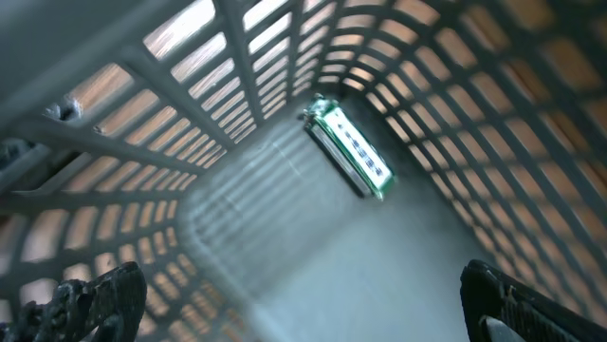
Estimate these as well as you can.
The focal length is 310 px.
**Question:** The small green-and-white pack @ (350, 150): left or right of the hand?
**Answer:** Relative to the end effector, the small green-and-white pack @ (350, 150) falls on the right.

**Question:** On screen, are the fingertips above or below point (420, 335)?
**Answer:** In the picture, the fingertips are above point (420, 335).

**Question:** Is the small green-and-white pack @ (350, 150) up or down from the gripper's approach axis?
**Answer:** To aim directly at the small green-and-white pack @ (350, 150), the end effector must shift, in its own frame, down.

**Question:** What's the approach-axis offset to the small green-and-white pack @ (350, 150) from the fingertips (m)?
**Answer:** Along the gripper's pointing direction, the small green-and-white pack @ (350, 150) lies ahead of the fingertips by 0.195 m.

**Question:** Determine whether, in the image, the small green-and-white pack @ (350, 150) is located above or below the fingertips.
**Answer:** In the image, the small green-and-white pack @ (350, 150) is above the fingertips.

